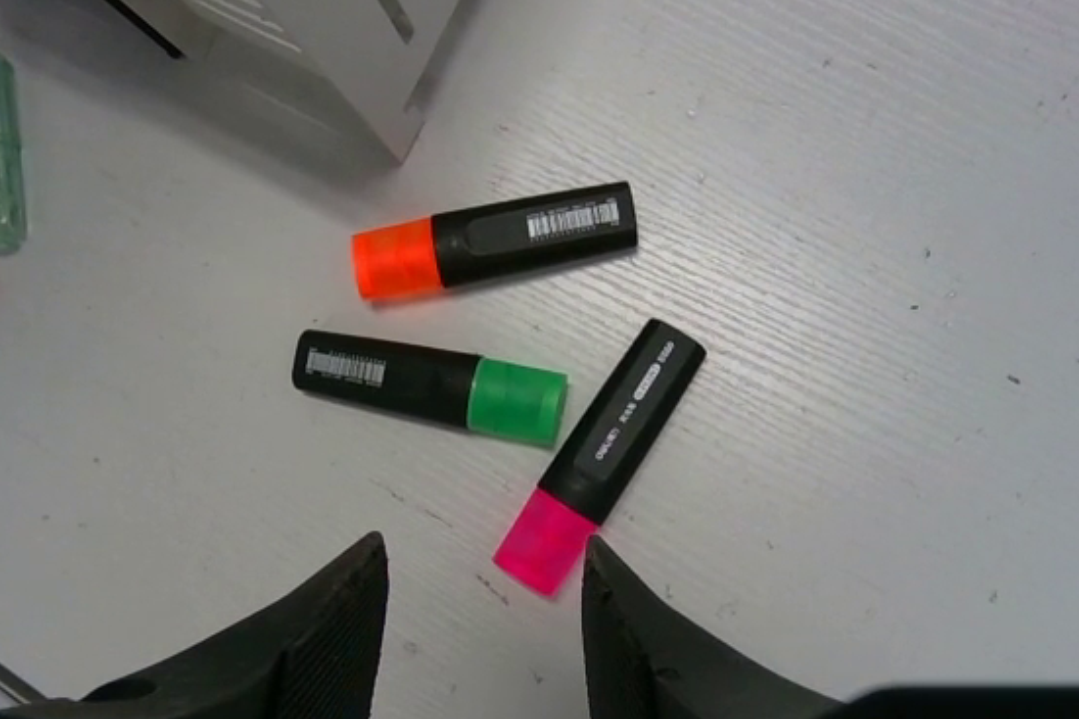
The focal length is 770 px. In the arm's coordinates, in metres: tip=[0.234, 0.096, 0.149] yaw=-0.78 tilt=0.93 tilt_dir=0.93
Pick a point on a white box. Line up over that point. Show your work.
White box: pixel (302, 44)
Where the gripper would land: (563, 523)
Gap right in the image ≈ -0.064 m
Gap up in the image ≈ 0.136 m
Image right, in the arm's axes = (cos(yaw), sin(yaw)) = (cos(-0.78), sin(-0.78)) = (0.711, -0.703)
Image up, in the arm's axes = (-sin(yaw), cos(yaw)) = (0.703, 0.711)
Move = gap right * image right + gap up * image up = -0.064 * (0.711, -0.703) + 0.136 * (0.703, 0.711) = (0.050, 0.142) m
New position = tip + move = (0.234, 0.096) + (0.050, 0.142) = (0.284, 0.238) m
Distance to move = sqrt(0.050^2 + 0.142^2) = 0.151 m
Lined up already (within 0.02 m)? 0.151 >= 0.02, so no
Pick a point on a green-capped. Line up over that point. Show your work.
Green-capped: pixel (431, 383)
Where the gripper would land: (563, 523)
Gap right in the image ≈ -0.048 m
Gap up in the image ≈ 0.050 m
Image right, in the arm's axes = (cos(yaw), sin(yaw)) = (cos(-0.78), sin(-0.78)) = (0.711, -0.703)
Image up, in the arm's axes = (-sin(yaw), cos(yaw)) = (0.703, 0.711)
Move = gap right * image right + gap up * image up = -0.048 * (0.711, -0.703) + 0.050 * (0.703, 0.711) = (0.001, 0.069) m
New position = tip + move = (0.234, 0.096) + (0.001, 0.069) = (0.235, 0.165) m
Distance to move = sqrt(0.001^2 + 0.069^2) = 0.069 m
Lined up already (within 0.02 m)? 0.069 >= 0.02, so no
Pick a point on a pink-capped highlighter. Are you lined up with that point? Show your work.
Pink-capped highlighter: pixel (598, 453)
Where the gripper would land: (563, 523)
Gap right in the image ≈ 0.012 m
Gap up in the image ≈ 0.025 m
Image right, in the arm's axes = (cos(yaw), sin(yaw)) = (cos(-0.78), sin(-0.78)) = (0.711, -0.703)
Image up, in the arm's axes = (-sin(yaw), cos(yaw)) = (0.703, 0.711)
Move = gap right * image right + gap up * image up = 0.012 * (0.711, -0.703) + 0.025 * (0.703, 0.711) = (0.026, 0.009) m
New position = tip + move = (0.234, 0.096) + (0.026, 0.009) = (0.260, 0.105) m
Distance to move = sqrt(0.026^2 + 0.009^2) = 0.028 m
Lined up (within 0.02 m)? 0.028 >= 0.02, so no
